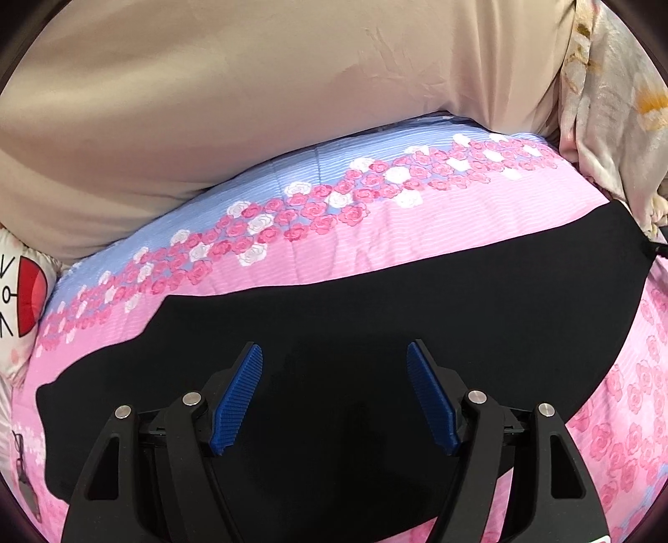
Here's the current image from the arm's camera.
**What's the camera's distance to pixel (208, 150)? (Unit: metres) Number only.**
0.300

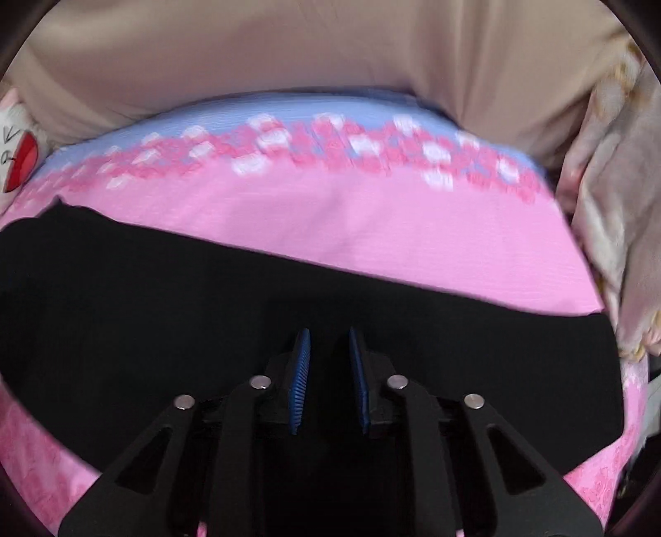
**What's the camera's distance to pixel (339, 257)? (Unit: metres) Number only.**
0.177

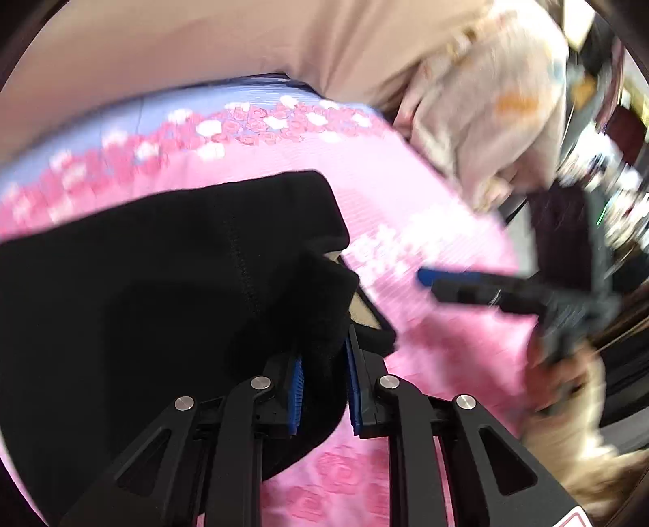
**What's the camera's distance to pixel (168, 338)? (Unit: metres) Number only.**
0.120

